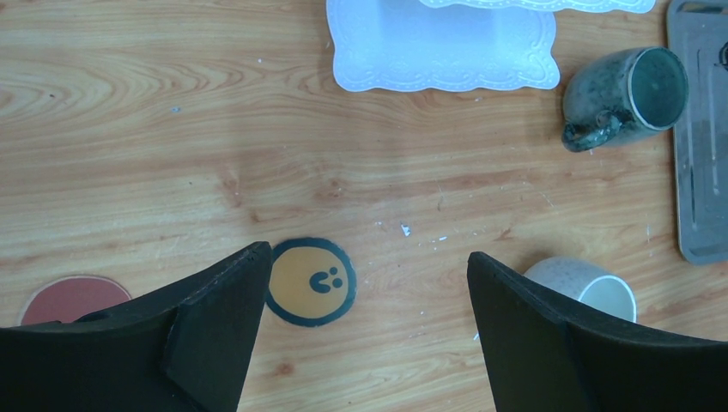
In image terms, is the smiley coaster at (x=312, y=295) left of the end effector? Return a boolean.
True
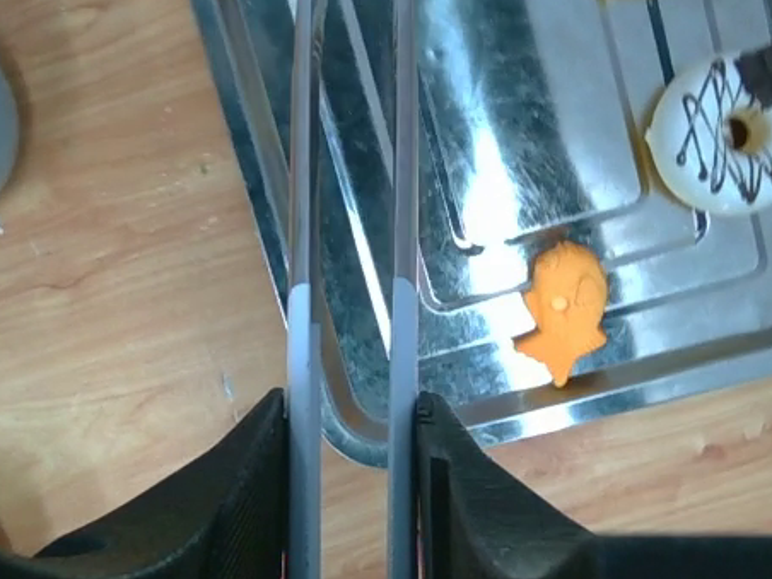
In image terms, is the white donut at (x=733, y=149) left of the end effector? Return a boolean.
False
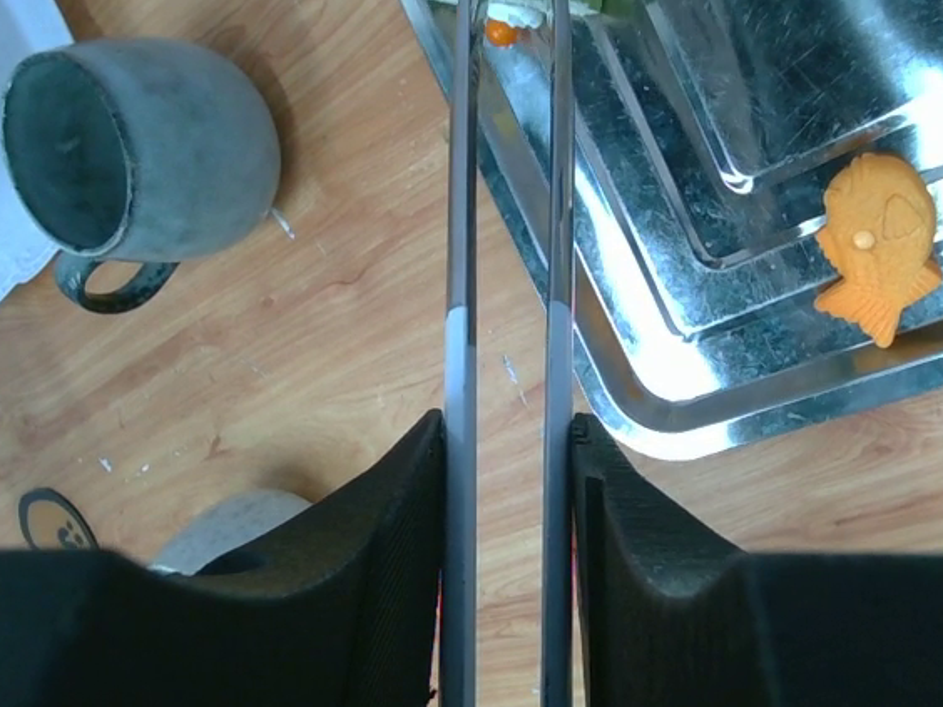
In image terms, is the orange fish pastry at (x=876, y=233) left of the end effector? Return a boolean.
False
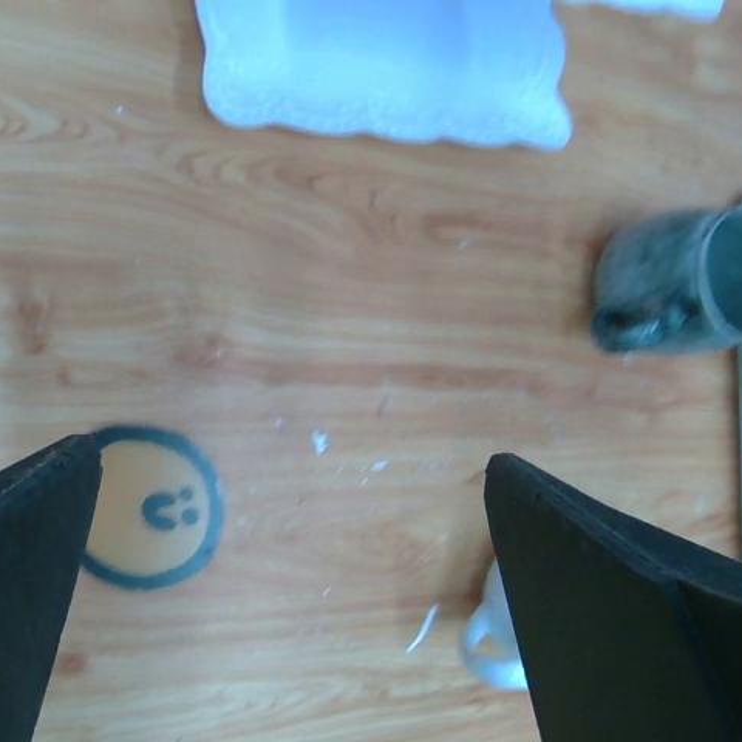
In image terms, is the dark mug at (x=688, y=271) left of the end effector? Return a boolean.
False
